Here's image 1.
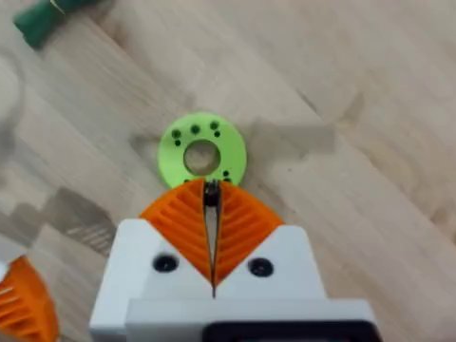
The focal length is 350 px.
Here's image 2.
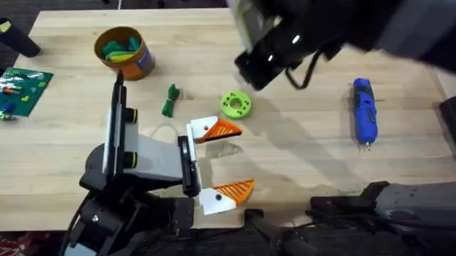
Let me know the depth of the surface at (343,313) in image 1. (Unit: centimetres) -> 9.5 cm
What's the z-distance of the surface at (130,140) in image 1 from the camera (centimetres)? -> 35.0 cm
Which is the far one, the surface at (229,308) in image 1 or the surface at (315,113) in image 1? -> the surface at (315,113) in image 1
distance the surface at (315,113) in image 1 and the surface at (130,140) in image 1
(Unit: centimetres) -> 19.1 cm
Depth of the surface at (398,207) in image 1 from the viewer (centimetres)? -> 39.0 cm
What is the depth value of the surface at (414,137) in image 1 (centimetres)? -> 37.7 cm
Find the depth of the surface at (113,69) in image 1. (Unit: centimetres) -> 33.6 cm
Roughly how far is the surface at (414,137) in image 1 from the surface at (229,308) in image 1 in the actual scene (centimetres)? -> 35.0 cm
